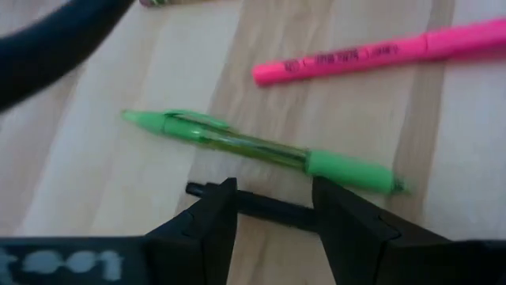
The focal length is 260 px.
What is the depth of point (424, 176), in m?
0.108
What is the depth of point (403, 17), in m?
0.122
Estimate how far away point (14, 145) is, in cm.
15.0
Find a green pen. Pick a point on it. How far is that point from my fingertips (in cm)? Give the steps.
Where the fingertips would meet: at (278, 190), depth ≈ 11.0 cm
Green pen: at (261, 148), depth ≈ 12.1 cm
Forward = object depth - fingertip depth = 12.1 - 11.0 = 1.1 cm
Right of the fingertips ≈ -0.7 cm
Down from the fingertips ≈ -1.8 cm
Straight-line distance = √(forward² + right² + down²) = √(1.1² + (-0.7)² + (-1.8)²) = 2.2 cm
